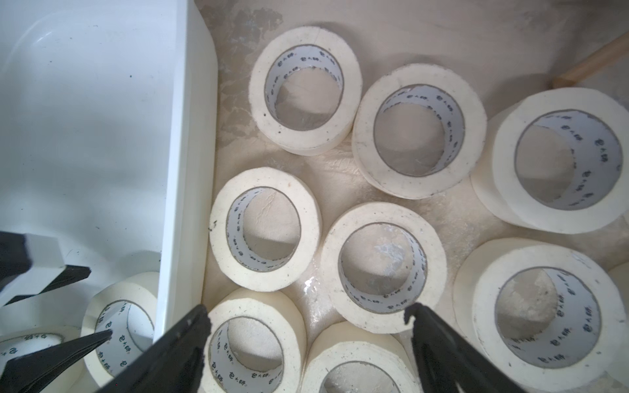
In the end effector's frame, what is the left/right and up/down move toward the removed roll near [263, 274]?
Left by 5.0 centimeters, down by 8.1 centimeters.

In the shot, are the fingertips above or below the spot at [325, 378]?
Above.

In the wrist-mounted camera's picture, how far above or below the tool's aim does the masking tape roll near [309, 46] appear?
Up by 11.2 centimeters.

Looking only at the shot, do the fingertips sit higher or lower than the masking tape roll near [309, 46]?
Lower.

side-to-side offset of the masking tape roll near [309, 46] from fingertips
Left by 0.4 centimeters.

